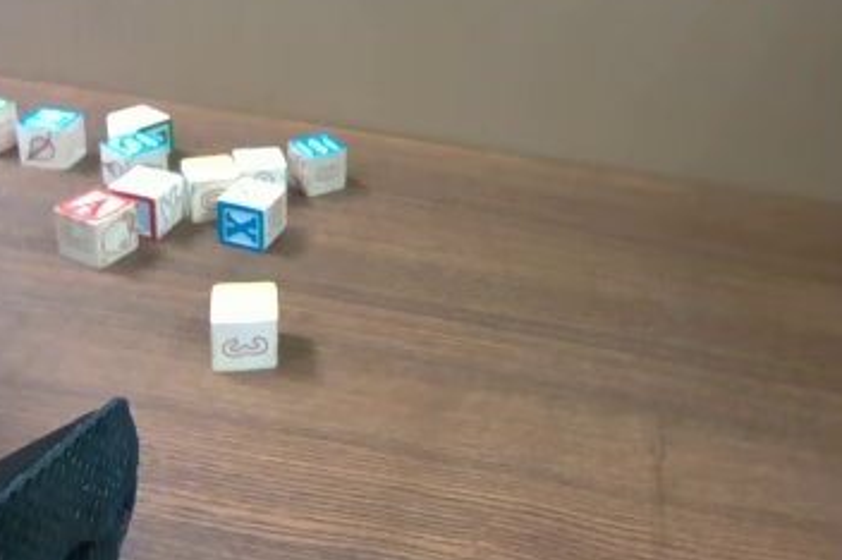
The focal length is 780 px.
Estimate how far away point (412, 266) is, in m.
0.470
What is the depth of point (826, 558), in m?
0.318
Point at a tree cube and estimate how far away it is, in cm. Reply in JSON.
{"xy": [96, 216], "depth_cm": 41.9}
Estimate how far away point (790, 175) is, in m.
0.640
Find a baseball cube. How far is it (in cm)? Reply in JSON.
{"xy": [149, 187], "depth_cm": 45.1}
